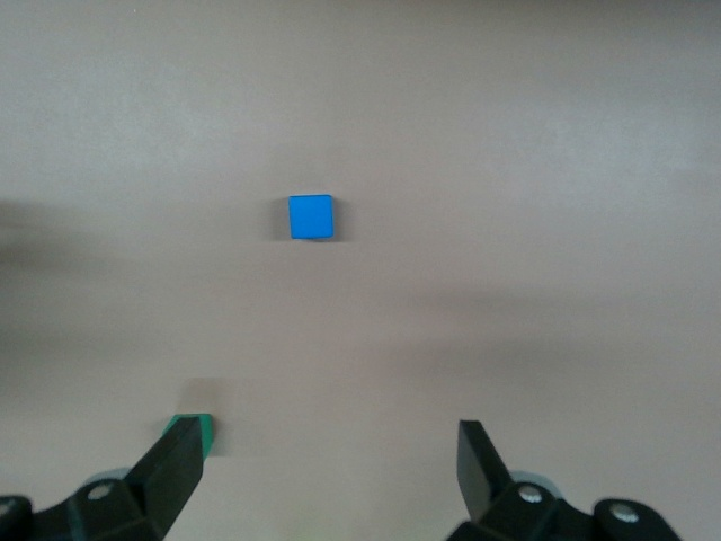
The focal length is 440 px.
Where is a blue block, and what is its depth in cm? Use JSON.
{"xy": [310, 216], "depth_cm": 51.3}
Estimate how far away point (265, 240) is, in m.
0.564
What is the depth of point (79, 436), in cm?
59.6
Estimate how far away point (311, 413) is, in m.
0.614
